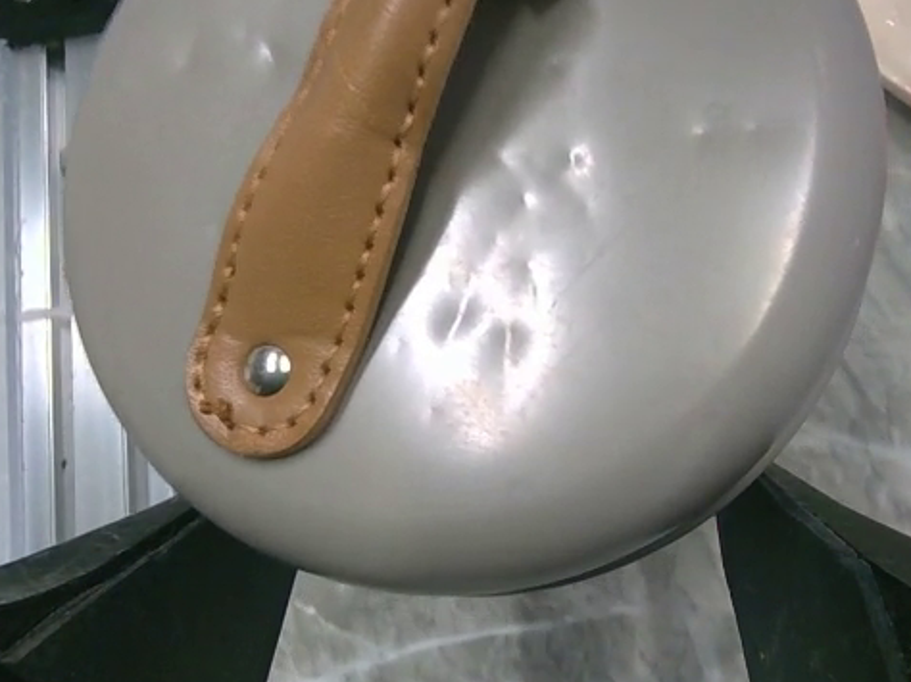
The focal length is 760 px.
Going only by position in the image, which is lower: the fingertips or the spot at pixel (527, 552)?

The spot at pixel (527, 552)

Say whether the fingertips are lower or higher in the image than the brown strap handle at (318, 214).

Lower

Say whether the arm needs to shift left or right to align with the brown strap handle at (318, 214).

Left

